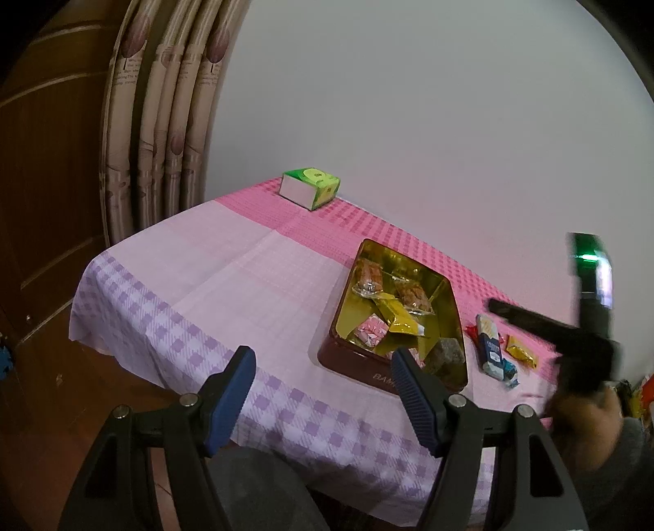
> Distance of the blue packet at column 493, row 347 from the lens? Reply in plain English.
Looks like 34.9 centimeters.
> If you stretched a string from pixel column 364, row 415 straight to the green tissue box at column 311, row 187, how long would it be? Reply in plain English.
Estimated: 45.6 centimeters.
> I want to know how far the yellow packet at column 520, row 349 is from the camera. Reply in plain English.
It's 38.1 centimeters away.
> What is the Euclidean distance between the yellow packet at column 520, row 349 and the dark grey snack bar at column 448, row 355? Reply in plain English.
Somewhere around 29.4 centimeters.
